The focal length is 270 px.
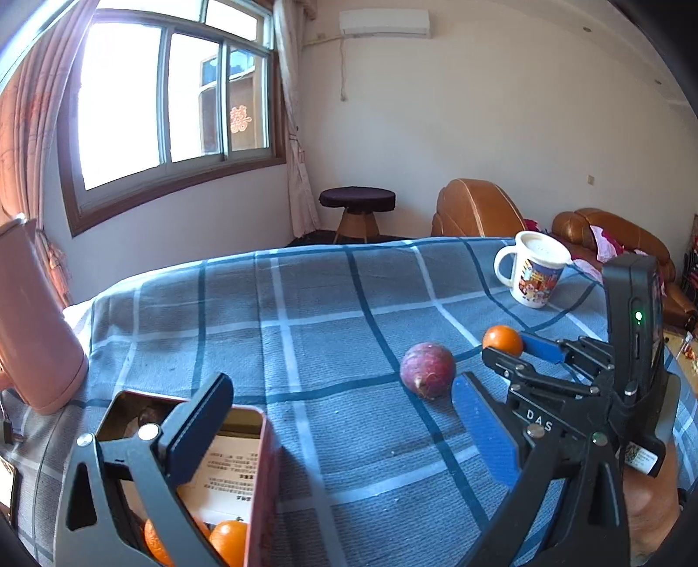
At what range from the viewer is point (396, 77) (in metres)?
1.71

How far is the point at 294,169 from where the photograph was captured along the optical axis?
6.999 ft

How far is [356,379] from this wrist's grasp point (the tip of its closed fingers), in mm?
132

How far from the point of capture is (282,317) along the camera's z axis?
32.3 centimetres

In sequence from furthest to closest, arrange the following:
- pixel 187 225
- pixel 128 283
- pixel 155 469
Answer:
pixel 187 225
pixel 128 283
pixel 155 469

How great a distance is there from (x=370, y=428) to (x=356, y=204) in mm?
1895

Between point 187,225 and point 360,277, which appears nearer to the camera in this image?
point 360,277

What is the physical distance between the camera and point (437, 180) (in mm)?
2129

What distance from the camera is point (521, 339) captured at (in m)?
0.20

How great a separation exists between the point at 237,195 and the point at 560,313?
1.80m

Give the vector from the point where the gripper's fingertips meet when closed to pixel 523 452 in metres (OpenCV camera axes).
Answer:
(0.056, 0.012, -0.073)

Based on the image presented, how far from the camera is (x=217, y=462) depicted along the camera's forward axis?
17.0 centimetres

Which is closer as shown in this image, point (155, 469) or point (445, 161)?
point (155, 469)

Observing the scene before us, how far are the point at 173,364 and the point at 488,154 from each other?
101.29 inches

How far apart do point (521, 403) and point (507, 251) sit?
1.031 ft

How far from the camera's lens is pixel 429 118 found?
1.85 metres

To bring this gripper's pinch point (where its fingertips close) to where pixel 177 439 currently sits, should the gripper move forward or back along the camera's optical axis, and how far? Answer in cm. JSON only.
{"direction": "back", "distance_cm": 6.4}

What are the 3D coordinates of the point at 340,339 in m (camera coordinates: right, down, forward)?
(0.000, 0.047, 0.306)

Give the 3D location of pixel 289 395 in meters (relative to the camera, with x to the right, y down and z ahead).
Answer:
(-0.049, 0.091, 0.237)

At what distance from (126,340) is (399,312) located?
0.38m

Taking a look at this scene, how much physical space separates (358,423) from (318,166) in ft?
8.27

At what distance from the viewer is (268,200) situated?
1.99 metres

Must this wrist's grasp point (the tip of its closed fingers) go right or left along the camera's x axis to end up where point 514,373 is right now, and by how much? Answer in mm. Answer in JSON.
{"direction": "right", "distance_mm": 123}

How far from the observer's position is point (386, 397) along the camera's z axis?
23.6cm

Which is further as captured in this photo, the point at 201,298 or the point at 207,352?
the point at 201,298

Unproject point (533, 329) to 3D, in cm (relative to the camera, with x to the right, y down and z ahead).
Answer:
(27.4, 4.4, 30.7)

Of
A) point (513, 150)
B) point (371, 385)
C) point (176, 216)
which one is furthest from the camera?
point (513, 150)
